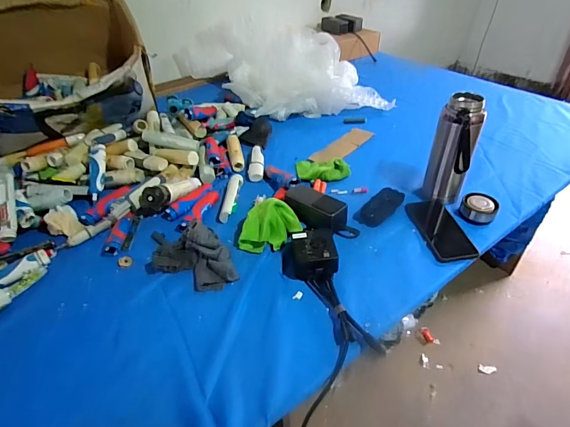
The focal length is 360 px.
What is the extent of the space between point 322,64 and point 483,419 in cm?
111.0

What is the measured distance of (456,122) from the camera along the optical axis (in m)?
0.652

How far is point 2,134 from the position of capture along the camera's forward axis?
2.835 ft

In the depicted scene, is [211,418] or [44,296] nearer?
[211,418]

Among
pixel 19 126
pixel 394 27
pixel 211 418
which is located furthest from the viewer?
pixel 394 27

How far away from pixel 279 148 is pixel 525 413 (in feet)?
3.302

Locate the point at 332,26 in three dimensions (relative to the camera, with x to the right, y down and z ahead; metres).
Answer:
(0.203, -0.794, 1.540)

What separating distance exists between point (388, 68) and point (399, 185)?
2.599 feet

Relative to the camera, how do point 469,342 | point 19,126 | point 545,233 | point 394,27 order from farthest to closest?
point 394,27, point 545,233, point 469,342, point 19,126

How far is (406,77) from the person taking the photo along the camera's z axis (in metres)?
1.342

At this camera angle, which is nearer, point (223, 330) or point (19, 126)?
point (223, 330)

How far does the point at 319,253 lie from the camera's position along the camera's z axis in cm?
61.1

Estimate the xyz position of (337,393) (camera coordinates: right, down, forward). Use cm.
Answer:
(15.7, 53.4, 107.5)

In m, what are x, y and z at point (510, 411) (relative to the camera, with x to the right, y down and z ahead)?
(0.637, 0.558, 1.023)

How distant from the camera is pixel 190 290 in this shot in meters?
0.615

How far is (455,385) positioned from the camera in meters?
1.087

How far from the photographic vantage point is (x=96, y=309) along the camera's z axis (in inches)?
23.46

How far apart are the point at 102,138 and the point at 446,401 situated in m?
1.181

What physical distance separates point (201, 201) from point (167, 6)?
83.5 cm

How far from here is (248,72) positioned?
3.753 feet

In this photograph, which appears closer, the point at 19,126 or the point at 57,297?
the point at 57,297

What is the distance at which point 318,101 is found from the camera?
105.1 cm

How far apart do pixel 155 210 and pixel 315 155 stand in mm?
413
